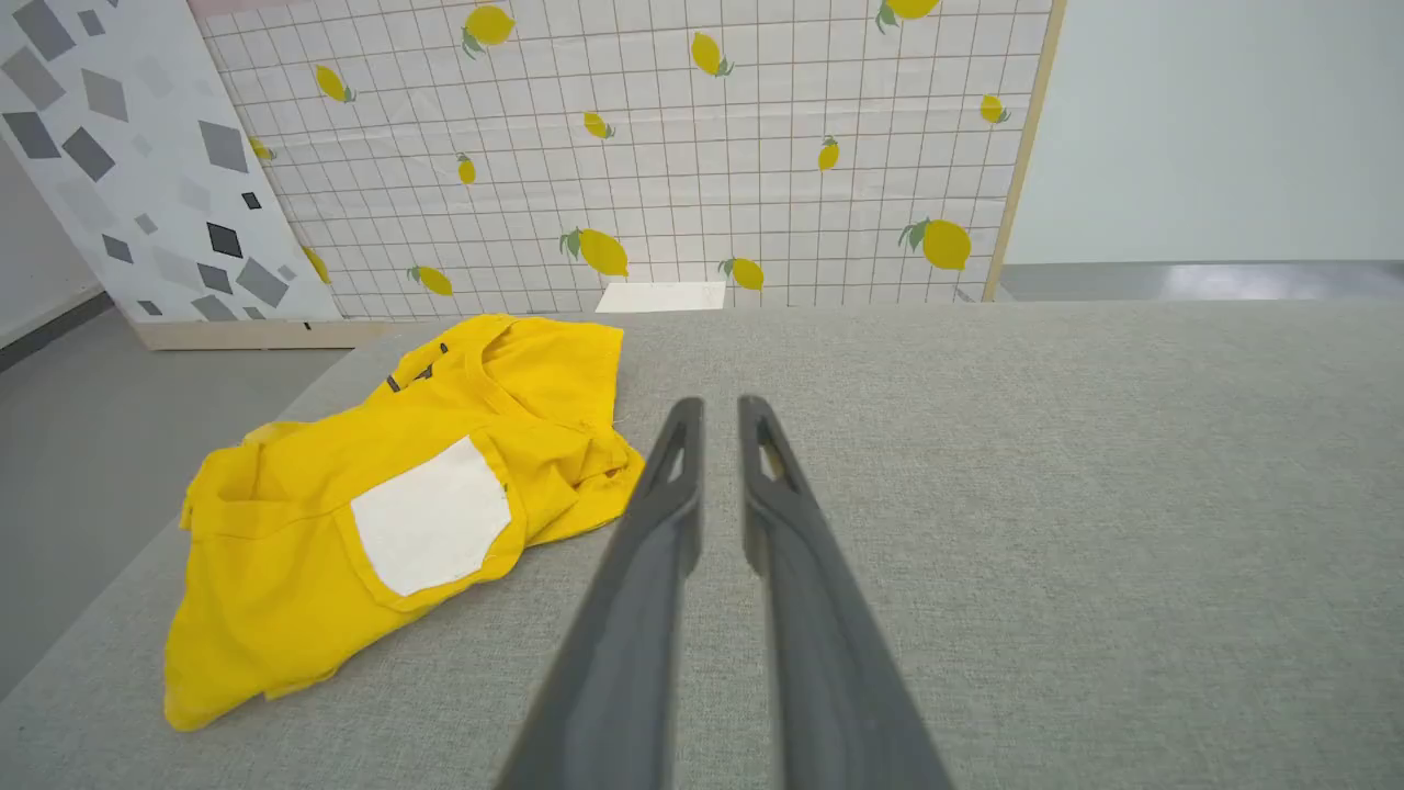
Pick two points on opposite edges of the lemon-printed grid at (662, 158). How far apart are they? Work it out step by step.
Physical size ≈ 124.3 cm
Endpoints: (260, 161), (1014, 157)
Apparent size = √((1014 − 260)² + (161 − 157)²) = 754 px
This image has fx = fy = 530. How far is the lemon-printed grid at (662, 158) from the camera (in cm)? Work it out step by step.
Depth = focal length × physical size / apparent size = 530 × 124.3 / 754 = 87.4 cm
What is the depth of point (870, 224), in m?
0.88
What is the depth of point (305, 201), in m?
0.93
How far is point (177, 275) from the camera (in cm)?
105.1
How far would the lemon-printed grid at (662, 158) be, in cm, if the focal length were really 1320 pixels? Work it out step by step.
Depth = focal length × physical size / apparent size = 1320 × 124.3 / 754 = 217.6 cm
